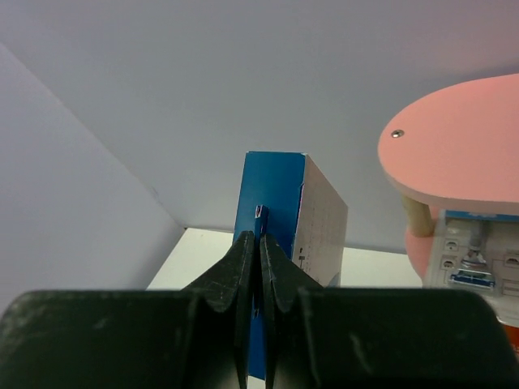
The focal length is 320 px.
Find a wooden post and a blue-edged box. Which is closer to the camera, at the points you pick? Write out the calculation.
Wooden post: pixel (420, 224), depth ≈ 41.1 cm
Blue-edged box: pixel (285, 182), depth ≈ 14.7 cm
Comparison: 14.7 < 41.1
Closer to the camera: blue-edged box
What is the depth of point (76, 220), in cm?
81.0
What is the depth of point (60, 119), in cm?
77.3
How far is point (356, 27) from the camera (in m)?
0.362
